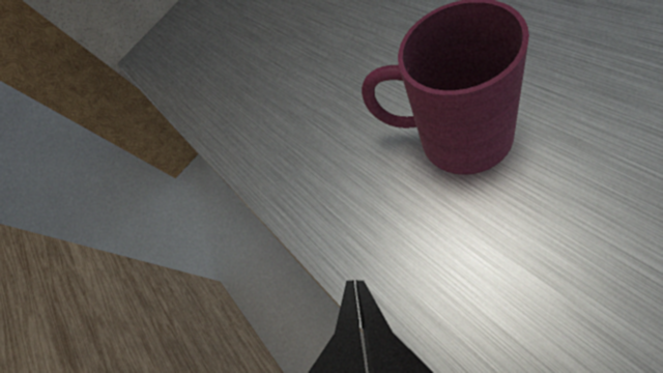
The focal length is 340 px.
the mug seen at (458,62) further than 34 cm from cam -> No.
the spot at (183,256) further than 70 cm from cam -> Yes.
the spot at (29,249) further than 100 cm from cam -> No.
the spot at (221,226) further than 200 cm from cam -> No.
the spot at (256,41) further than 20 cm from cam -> Yes.
